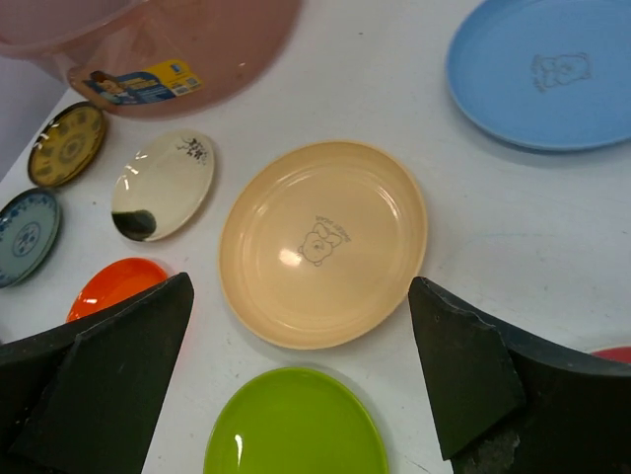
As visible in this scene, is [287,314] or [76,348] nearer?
[76,348]

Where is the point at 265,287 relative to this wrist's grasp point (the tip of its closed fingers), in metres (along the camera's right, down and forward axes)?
(-0.042, 0.026, 0.221)

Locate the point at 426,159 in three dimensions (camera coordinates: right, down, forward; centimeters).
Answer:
(10.3, -7.7, 35.8)

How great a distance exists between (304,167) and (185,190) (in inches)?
6.26

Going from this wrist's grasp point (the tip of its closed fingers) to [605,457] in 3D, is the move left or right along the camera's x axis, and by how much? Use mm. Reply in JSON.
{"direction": "right", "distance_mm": 48}

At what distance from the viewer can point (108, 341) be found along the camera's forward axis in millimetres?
91

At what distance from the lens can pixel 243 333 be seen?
1.187 feet

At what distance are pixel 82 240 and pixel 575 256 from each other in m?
0.542

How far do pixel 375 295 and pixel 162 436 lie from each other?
0.236 metres

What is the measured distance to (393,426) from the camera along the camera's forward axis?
286mm

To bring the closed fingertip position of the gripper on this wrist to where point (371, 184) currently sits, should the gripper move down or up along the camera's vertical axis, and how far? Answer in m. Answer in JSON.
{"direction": "up", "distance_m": 0.072}

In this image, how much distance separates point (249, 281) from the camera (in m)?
0.380

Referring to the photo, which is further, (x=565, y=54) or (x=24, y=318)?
(x=24, y=318)

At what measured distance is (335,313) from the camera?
1.099ft

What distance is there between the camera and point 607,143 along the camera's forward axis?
28.5cm

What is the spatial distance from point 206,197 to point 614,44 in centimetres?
41.5

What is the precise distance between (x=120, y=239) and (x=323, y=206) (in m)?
0.267

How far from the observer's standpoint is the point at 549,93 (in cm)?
33.1

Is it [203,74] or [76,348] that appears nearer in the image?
[76,348]

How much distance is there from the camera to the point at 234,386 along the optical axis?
0.345m

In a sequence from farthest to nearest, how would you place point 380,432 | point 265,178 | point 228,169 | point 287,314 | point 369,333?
point 228,169
point 265,178
point 287,314
point 369,333
point 380,432

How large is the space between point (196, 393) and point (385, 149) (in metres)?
0.293

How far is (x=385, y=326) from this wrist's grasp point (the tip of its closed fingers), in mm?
185

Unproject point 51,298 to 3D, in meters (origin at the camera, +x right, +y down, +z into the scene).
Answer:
(-0.332, 0.070, 0.480)

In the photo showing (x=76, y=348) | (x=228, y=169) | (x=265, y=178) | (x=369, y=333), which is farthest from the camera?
(x=228, y=169)

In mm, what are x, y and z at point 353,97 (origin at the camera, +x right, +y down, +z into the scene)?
(41, -158, 418)

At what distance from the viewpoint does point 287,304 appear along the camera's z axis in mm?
355
